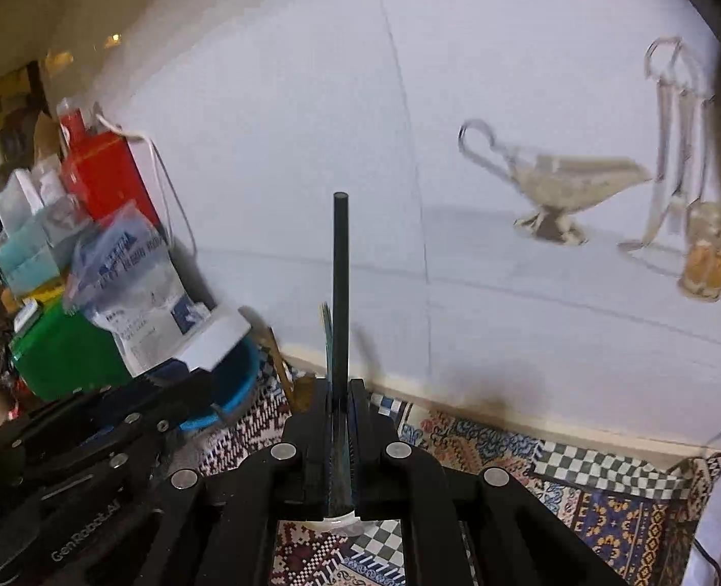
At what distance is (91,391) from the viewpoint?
0.115 m

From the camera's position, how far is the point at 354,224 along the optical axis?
0.886 feet

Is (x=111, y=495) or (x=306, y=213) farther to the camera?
(x=306, y=213)

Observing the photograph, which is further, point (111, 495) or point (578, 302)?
point (578, 302)

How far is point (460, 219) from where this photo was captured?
0.723 feet

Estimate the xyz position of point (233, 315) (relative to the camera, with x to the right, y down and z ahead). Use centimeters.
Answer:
(-16.0, 2.7, 37.5)

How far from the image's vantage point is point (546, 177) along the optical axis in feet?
0.553

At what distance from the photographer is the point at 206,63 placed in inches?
8.47

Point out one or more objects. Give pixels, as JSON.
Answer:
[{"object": "thin black chopstick-like stick", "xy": [341, 281]}]

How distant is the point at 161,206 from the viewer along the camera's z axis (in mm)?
399

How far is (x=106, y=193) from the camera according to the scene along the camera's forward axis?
1.118 feet

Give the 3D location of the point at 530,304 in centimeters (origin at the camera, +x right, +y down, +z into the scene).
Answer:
(14.0, 0.8, 23.1)

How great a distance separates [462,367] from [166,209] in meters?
0.456

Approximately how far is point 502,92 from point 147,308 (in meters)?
0.424

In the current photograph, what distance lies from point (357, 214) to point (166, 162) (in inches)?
11.17

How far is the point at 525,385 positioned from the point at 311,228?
0.268 meters

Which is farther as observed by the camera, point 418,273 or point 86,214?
point 86,214

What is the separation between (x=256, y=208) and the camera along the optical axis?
31.3cm
